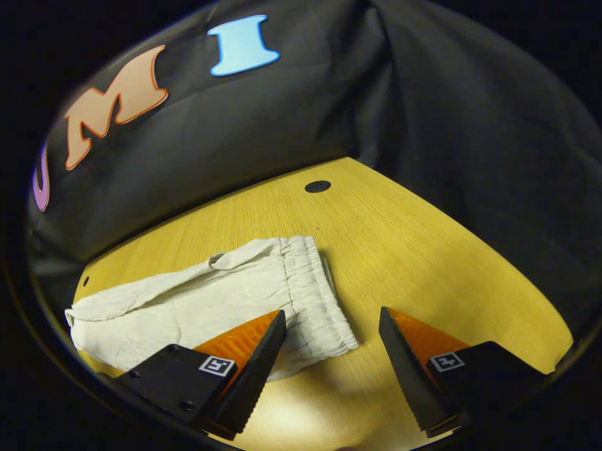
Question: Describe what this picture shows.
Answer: A wrist or gripper camera with two black-and-orange fingers looks at a pale folded garment on a wood-grained surface, with black cloth and colorful letters behind it.

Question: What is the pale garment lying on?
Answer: A yellowish wooden table

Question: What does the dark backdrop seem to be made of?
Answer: It seems to be made of black fabric.

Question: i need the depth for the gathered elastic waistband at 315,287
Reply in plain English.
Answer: The gathered elastic waistband at 315,287 sits 169 mm from the camera.

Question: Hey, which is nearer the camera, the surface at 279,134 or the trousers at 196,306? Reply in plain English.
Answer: Between the surface at 279,134 and the trousers at 196,306, the one more in the foreground is the trousers at 196,306.

